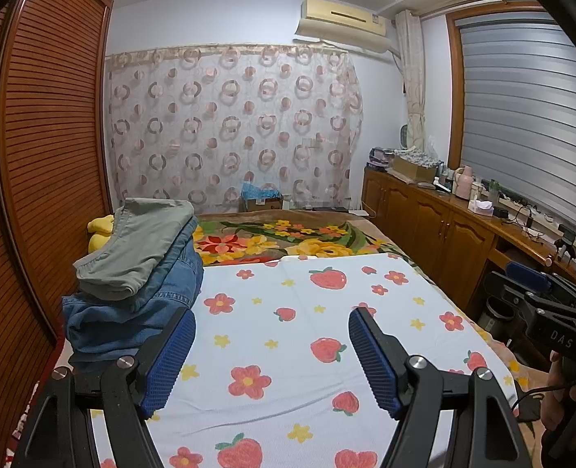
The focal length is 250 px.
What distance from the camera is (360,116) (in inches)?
83.39

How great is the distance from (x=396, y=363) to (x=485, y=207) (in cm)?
160.2

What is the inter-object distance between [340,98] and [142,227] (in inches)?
85.53

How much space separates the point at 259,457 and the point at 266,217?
136.2 cm

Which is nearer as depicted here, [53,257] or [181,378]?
[181,378]

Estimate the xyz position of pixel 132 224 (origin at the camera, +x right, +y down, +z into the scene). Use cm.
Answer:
(-25.3, -1.9, 36.1)

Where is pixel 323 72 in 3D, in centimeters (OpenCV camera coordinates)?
(33.6, -143.0, 190.3)

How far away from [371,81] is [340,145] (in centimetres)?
76.0

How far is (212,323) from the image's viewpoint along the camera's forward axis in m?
0.37

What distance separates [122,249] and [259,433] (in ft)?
1.01

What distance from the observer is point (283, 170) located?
2.18m

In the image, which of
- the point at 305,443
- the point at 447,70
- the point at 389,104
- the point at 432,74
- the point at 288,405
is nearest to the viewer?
the point at 305,443

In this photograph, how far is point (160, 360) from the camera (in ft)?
0.23

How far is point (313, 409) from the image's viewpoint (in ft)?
0.80

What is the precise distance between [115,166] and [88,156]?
3.688 ft

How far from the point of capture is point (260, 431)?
0.21 m

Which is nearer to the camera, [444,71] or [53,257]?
[53,257]

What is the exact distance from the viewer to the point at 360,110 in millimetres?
2095

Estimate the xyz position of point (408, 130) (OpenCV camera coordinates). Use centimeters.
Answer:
(110.7, -95.4, 199.0)

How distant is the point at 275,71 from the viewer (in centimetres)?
182.9

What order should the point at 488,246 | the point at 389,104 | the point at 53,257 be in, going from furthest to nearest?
the point at 389,104
the point at 488,246
the point at 53,257

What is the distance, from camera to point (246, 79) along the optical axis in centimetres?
181.2

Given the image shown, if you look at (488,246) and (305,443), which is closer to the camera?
(305,443)
